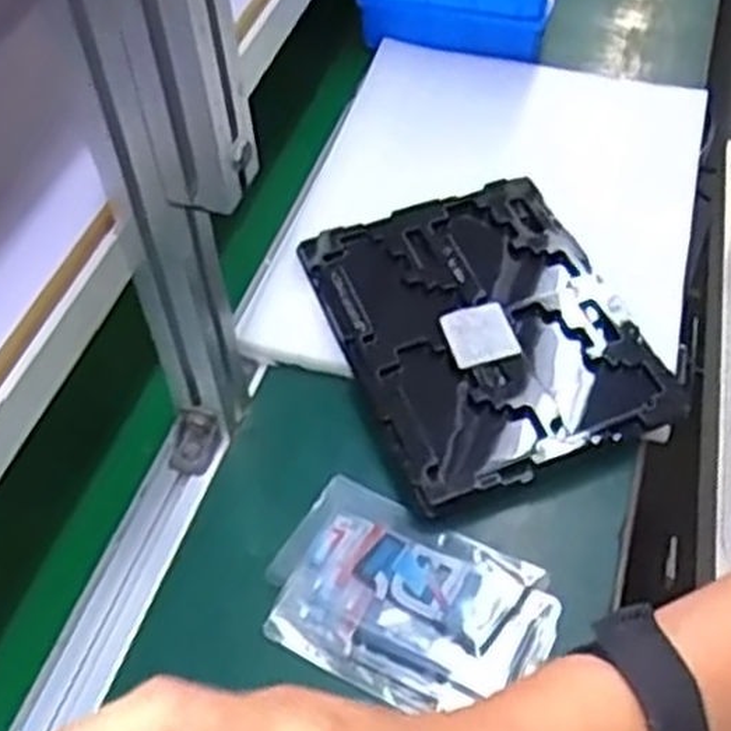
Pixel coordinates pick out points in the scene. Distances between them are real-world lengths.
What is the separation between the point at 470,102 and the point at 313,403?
45.6 cm

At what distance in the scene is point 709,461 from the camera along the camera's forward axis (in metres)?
0.818

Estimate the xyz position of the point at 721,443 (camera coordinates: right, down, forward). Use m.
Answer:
(0.285, 0.063, 0.805)

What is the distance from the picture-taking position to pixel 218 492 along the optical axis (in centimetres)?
76.4

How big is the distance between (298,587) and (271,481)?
9.8 cm

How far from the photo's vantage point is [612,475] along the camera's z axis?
73.2 cm

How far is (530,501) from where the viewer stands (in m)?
0.717

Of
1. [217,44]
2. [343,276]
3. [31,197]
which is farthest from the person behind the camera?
[343,276]

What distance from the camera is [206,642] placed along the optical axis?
66.6cm

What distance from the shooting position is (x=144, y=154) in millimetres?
551

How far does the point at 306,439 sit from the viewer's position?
2.517ft

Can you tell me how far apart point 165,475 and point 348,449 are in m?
0.134

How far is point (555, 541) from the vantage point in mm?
702

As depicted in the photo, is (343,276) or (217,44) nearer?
(217,44)

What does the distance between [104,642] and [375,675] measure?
6.91 inches

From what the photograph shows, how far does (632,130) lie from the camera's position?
1061 millimetres

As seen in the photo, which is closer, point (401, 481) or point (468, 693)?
point (468, 693)

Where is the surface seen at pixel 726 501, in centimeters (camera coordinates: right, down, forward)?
(27.3, 10.3, 76.5)

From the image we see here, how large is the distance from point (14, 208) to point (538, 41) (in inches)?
23.49

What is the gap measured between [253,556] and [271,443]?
0.089 m

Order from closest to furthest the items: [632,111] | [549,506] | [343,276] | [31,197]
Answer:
[31,197] → [549,506] → [343,276] → [632,111]

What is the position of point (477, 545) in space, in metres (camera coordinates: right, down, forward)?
(0.077, 0.123, 0.708)

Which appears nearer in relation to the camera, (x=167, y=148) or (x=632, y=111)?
(x=167, y=148)
